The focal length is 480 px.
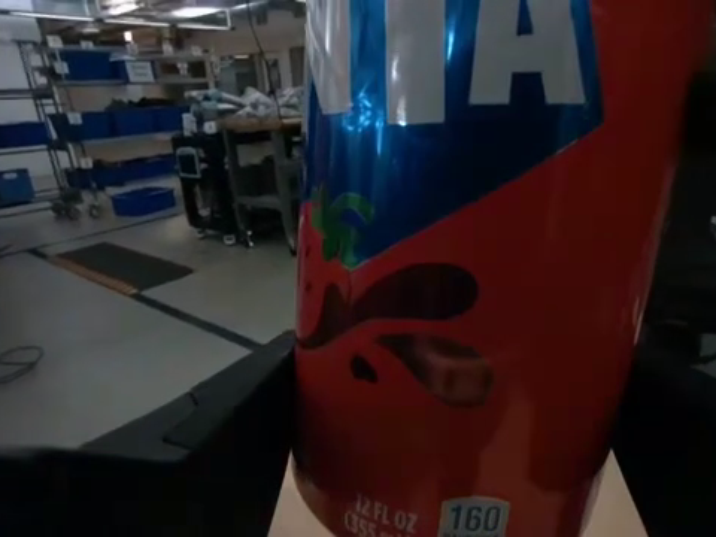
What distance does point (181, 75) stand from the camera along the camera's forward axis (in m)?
5.254

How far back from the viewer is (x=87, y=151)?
4686 mm

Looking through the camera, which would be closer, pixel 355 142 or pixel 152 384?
pixel 355 142

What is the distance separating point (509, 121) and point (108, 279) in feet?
12.151

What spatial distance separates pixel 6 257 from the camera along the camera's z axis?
157.31 inches

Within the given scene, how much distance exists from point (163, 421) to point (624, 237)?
0.224ft

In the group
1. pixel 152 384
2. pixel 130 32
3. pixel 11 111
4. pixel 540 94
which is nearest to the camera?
pixel 540 94

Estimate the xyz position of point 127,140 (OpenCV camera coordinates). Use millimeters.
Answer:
(-2195, -1224, 4857)

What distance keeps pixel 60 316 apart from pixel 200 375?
4.006 feet

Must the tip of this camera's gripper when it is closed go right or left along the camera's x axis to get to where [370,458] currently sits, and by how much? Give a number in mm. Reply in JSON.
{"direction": "left", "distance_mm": 19}

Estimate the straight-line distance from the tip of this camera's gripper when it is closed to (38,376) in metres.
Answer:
2.607

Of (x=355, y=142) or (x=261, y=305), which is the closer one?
(x=355, y=142)

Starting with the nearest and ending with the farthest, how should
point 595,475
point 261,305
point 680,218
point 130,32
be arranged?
point 595,475
point 680,218
point 261,305
point 130,32

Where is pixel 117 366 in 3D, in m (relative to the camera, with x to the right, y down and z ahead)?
(-1.076, 0.441, 2.274)

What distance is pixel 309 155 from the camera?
7.7 centimetres

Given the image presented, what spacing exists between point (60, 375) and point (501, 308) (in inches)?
102.06

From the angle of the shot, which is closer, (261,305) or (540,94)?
(540,94)

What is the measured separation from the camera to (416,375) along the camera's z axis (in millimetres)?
69

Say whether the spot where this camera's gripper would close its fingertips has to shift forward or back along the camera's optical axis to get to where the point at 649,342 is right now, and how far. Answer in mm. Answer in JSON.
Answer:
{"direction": "forward", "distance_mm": 348}

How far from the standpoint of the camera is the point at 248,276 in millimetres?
3261

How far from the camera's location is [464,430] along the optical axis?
0.069m

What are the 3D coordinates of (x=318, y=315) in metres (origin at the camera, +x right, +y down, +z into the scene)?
(-0.006, 0.007, 0.078)

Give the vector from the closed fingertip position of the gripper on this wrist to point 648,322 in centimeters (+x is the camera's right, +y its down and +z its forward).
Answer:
(27.0, 3.5, 34.8)

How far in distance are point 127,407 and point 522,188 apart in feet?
7.160

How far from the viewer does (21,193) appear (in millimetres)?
4448

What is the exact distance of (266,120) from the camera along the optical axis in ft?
11.051

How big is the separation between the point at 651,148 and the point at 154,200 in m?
5.133
